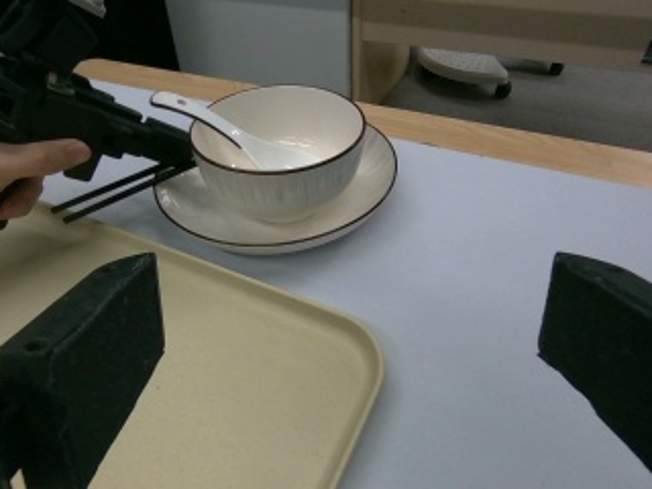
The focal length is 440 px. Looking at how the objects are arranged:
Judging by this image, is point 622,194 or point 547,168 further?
point 547,168

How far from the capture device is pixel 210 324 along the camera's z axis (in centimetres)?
25.9

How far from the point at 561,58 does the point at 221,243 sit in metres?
1.287

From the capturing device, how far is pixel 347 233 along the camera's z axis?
31.8 centimetres

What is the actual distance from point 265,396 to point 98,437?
0.166 m

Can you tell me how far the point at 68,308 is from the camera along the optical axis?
66 millimetres

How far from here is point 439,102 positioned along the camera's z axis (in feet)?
5.798

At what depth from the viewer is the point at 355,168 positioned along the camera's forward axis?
0.287 metres

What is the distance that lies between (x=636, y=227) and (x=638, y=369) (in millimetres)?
292

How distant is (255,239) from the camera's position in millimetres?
302

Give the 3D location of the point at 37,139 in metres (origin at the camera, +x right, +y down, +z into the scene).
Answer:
(-0.169, -0.062, 0.253)

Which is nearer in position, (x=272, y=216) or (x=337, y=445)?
(x=337, y=445)

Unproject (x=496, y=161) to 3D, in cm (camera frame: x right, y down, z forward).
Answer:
(14.3, -7.0, 37.8)

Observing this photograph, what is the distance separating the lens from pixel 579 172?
399 mm

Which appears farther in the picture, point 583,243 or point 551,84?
point 551,84

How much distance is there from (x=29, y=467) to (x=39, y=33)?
25.3 cm

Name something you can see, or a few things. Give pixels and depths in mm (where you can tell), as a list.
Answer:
- white spoon [206, 117]: 298 mm
- white bowl [288, 143]: 335 mm
- beige tray [288, 337]: 251 mm
- matching saucer [339, 219]

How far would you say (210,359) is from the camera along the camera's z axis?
0.243 metres
